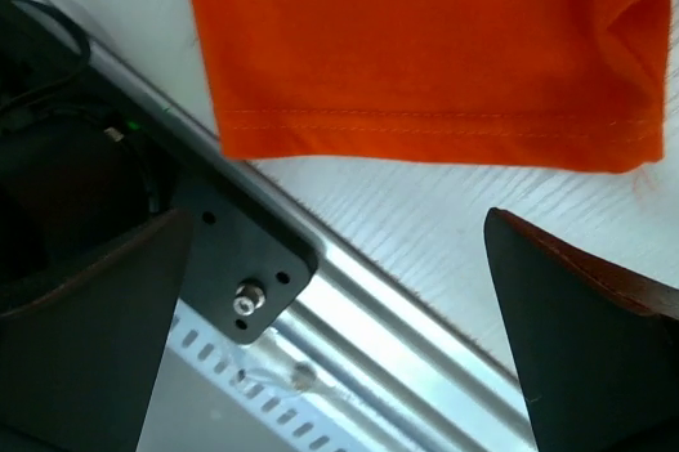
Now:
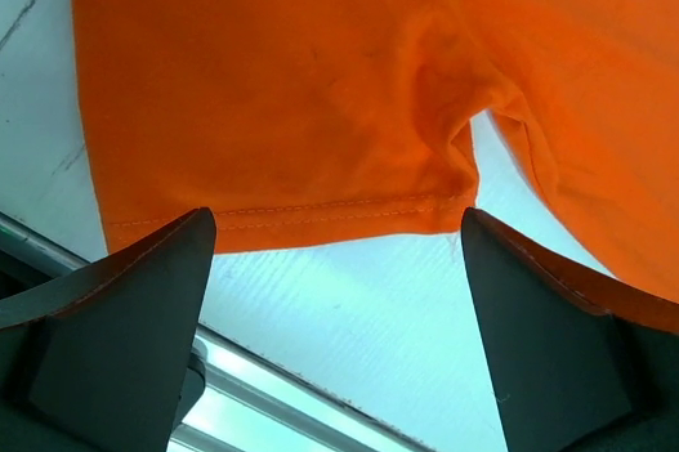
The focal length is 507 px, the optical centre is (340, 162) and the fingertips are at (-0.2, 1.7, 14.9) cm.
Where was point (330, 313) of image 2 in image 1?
[452, 237]
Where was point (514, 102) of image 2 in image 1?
out of view
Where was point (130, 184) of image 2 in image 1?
[237, 71]
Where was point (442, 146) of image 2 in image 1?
[604, 40]
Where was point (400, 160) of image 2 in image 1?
[542, 62]
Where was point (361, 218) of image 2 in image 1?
[488, 137]
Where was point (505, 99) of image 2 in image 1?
out of view
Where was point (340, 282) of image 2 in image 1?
[465, 202]
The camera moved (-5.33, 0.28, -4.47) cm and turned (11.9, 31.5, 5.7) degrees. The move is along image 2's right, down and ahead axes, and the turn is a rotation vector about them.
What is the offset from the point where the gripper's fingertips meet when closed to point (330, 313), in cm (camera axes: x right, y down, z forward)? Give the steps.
In image 1: (452, 237)
Lens distortion: small
Corrected for the turn = (452, 237) rotated by (-11.9, -31.5, -5.7) degrees = (176, 358)
Disparity in x = 176 - 330 = -154 px
Pixels from centre = 176 - 340 = -164 px
Depth = (focal length * move right - pixels from centre * move ahead) / disparity = (507 * (-5.33) - (-164) * (-4.47)) / (-154) = (-2702.31 - 733.08) / (-154) = -3435.39 / (-154) = 22.3 cm
Right of the camera = (x - centre x) * depth / focal length = (330 - 340) * 22.3 / 507 = -0.4 cm
Down from the camera = (y - centre y) * depth / focal length = (313 - 162) * 22.3 / 507 = 6.6 cm
From the fingertips = (right, down, depth) - fingertips = (-0.4, 6.6, 22.3) - (-0.2, 1.7, 14.9) = (-0.2, 4.9, 7.4) cm
Between the fingers? no
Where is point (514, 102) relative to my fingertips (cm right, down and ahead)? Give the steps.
In image 1: out of view, so can't triangulate
Depth by eye: about 20.7 cm
Right of the camera = (x - centre x) * depth / focal length = (514 - 340) * 20.7 / 507 = 7.1 cm
Down from the camera = (y - centre y) * depth / focal length = (102 - 162) * 20.7 / 507 = -2.4 cm
From the fingertips = (right, down, depth) - fingertips = (7.1, -2.4, 20.7) - (-0.2, 1.7, 14.9) = (7.3, -4.1, 5.8) cm
Between the fingers? no
